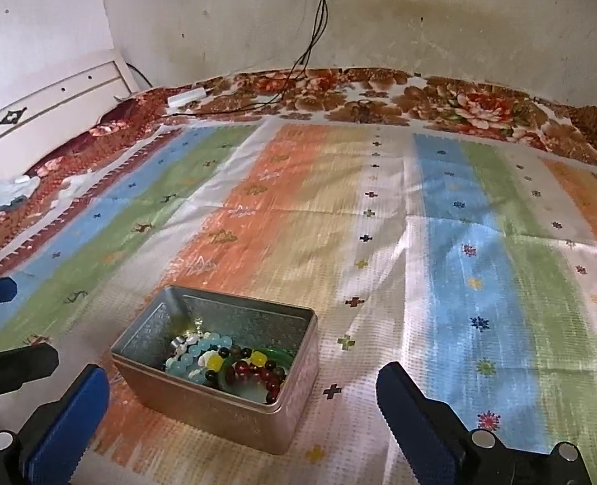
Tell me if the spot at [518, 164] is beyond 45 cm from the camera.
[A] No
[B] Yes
B
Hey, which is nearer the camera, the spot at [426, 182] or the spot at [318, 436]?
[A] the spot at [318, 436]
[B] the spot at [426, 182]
A
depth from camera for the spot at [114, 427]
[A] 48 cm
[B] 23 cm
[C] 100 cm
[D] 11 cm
B
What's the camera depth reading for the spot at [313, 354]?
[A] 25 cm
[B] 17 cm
A
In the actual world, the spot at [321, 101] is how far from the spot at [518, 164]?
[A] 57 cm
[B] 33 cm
A
